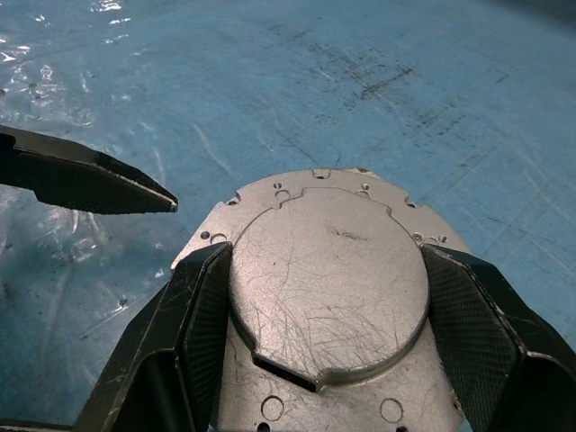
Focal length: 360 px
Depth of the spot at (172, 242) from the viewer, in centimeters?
It's roughly 15.7 centimeters from the lens.
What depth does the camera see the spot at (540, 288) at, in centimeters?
14.9 centimeters, roughly.
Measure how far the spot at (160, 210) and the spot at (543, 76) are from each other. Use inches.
Roughly 10.7 inches.
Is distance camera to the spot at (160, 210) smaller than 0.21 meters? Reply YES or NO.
YES.
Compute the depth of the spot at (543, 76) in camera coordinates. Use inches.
About 9.7 inches from the camera.
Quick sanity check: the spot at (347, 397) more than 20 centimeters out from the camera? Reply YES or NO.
NO.
